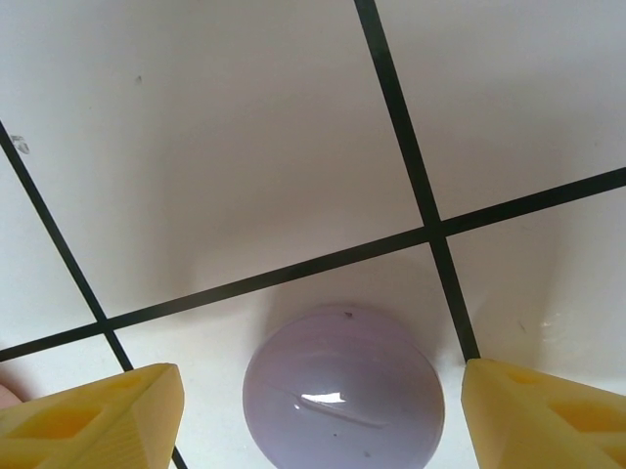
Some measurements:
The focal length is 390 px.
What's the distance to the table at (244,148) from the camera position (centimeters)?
about 9.3 centimeters
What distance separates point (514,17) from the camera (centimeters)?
about 7.5 centimeters
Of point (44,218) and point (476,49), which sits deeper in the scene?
point (44,218)
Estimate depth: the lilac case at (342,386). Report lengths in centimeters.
about 8.6 centimeters
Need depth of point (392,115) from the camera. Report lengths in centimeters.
about 8.5 centimeters
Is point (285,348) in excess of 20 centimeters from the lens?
nope
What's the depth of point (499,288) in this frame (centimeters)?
about 9.2 centimeters
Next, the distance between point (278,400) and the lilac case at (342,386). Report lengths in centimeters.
about 1.6 centimeters
